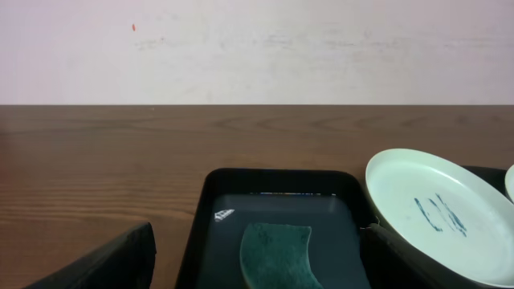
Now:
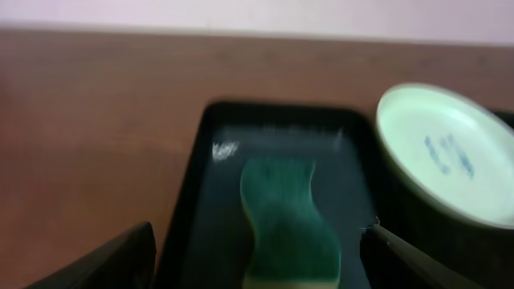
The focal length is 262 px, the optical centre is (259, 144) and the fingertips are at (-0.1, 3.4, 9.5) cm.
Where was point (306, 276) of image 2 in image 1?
out of view
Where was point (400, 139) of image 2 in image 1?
[391, 198]
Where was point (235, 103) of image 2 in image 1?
[234, 171]
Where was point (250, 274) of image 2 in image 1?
out of view
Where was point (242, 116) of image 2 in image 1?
[240, 183]
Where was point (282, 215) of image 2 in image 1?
[281, 282]
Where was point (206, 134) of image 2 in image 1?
[208, 202]
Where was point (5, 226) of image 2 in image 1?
out of view
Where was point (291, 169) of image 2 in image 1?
[288, 234]
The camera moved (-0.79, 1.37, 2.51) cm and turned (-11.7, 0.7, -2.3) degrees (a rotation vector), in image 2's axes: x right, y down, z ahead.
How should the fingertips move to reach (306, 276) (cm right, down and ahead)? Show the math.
Same point in image 1: out of view, so can't triangulate
Depth by eye: about 18.6 cm
Right of the camera = (x - centre x) * depth / focal length = (306 - 259) * 18.6 / 262 = 3.3 cm
Down from the camera = (y - centre y) * depth / focal length = (276 - 144) * 18.6 / 262 = 9.4 cm
From the fingertips = (right, down, depth) - fingertips = (3.3, 9.4, 18.6) - (-0.1, 3.4, 9.5) = (3.4, 6.0, 9.1) cm
Between the fingers? no
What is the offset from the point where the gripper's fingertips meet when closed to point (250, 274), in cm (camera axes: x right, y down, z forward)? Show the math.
Same point in image 1: out of view, so can't triangulate
Depth by eye: about 19.0 cm
Right of the camera = (x - centre x) * depth / focal length = (250 - 259) * 19.0 / 262 = -0.7 cm
Down from the camera = (y - centre y) * depth / focal length = (274 - 144) * 19.0 / 262 = 9.4 cm
From the fingertips = (right, down, depth) - fingertips = (-0.7, 9.4, 19.0) - (-0.1, 3.4, 9.5) = (-0.6, 6.0, 9.5) cm
Between the fingers? no
